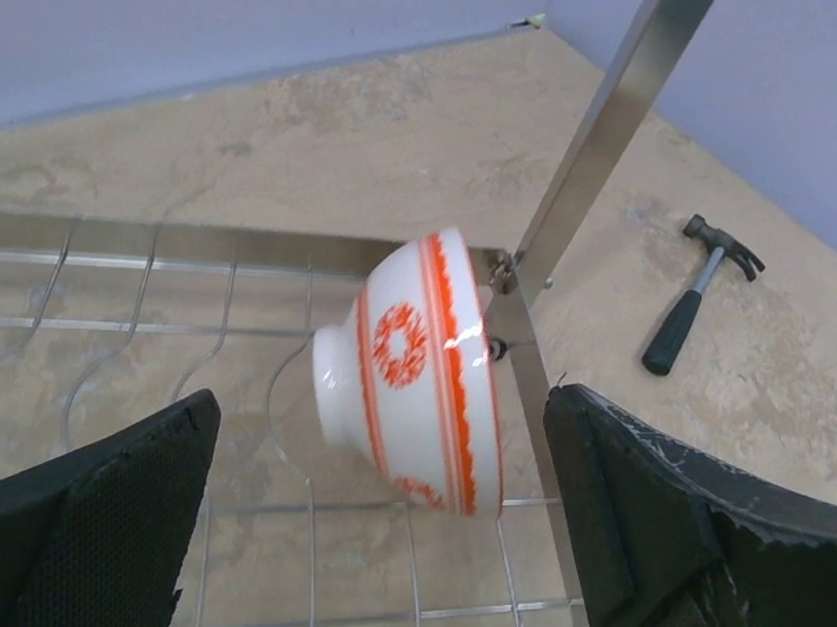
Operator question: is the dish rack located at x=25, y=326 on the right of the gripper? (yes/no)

no

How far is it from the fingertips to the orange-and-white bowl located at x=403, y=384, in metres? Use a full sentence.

From the end effector fingertips to the orange-and-white bowl located at x=403, y=384 it is 0.041 metres.

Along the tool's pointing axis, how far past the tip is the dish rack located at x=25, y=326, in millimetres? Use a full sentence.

Projected onto the approach axis, the distance from the fingertips to the dish rack located at x=25, y=326 comes to 111 millimetres.

